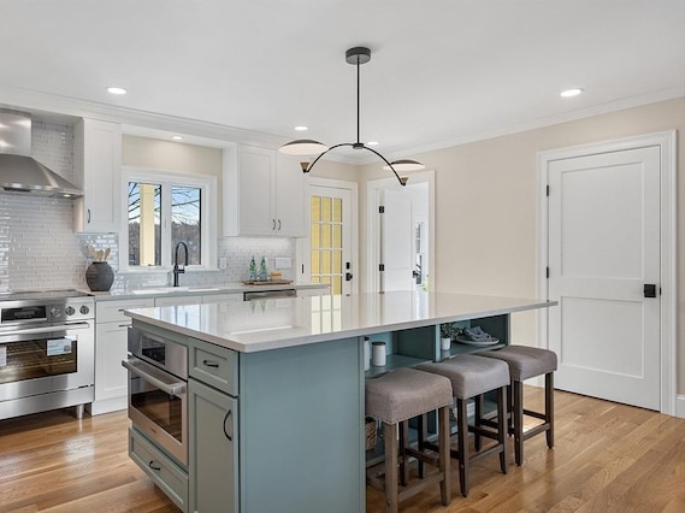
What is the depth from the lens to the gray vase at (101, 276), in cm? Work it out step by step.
Opposite edges: (100, 261), (100, 291)
Physical size across the view ≈ 25.2 cm
Size in the image = 291 - 261 = 30 px
Focal length ≈ 480 px
Depth = focal length × physical size / size in the image = 480 × 25.2 / 30 = 403.2 cm
